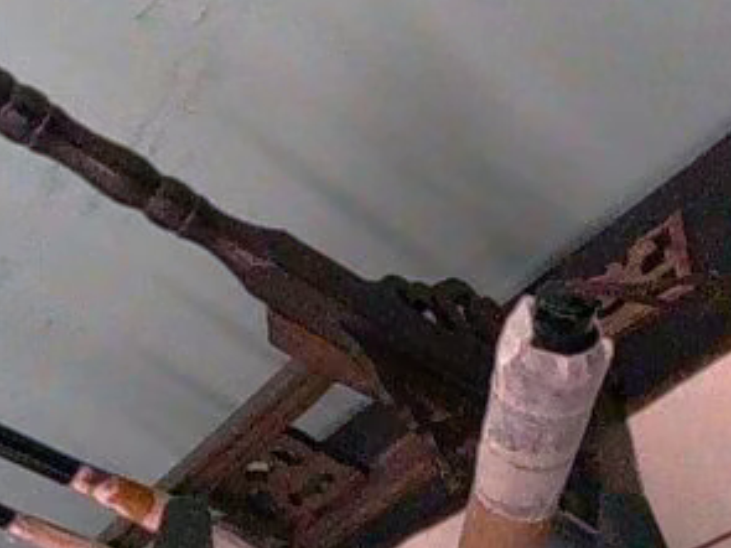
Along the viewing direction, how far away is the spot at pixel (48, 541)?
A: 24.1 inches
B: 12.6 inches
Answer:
B: 12.6 inches
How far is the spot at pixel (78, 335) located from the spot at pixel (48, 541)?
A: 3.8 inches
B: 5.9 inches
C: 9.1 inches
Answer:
B: 5.9 inches
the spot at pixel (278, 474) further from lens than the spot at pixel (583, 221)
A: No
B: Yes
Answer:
A: No
